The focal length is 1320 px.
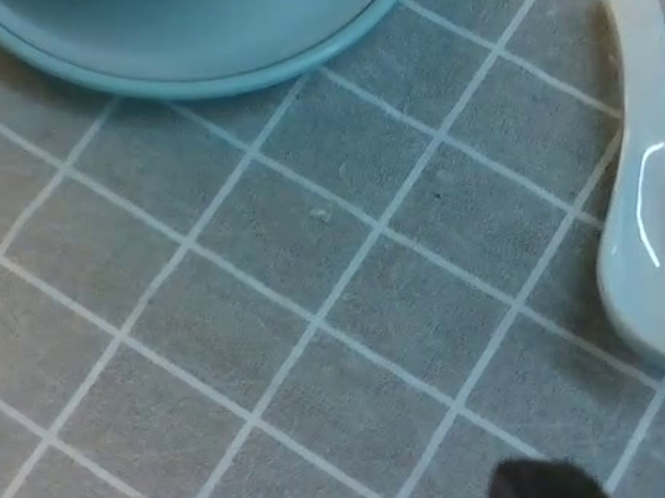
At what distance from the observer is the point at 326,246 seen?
43.0 cm

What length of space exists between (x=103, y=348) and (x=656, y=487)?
17.0 cm

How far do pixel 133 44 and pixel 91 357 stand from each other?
10.6 centimetres

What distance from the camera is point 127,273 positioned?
41.9cm

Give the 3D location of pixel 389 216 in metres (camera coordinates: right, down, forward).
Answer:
(0.018, -0.010, 0.437)

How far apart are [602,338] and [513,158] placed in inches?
2.57

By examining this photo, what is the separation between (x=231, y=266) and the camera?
16.69 inches

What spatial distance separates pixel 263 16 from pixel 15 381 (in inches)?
5.76

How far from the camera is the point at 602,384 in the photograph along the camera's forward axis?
42.4 cm

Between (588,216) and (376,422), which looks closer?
(376,422)

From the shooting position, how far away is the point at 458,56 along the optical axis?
462mm

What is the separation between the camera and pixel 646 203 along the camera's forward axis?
43.9 cm

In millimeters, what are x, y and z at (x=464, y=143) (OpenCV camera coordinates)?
(43, -35, 450)

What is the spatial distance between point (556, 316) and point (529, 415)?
34mm

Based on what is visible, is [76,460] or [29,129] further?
[29,129]

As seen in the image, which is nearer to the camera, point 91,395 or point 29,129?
point 91,395

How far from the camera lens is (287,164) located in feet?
1.44

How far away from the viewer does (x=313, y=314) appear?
1.382 feet

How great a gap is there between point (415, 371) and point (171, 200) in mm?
95

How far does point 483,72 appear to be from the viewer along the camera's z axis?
0.46 m

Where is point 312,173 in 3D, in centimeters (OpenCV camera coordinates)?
(-0.7, -2.5, 43.9)
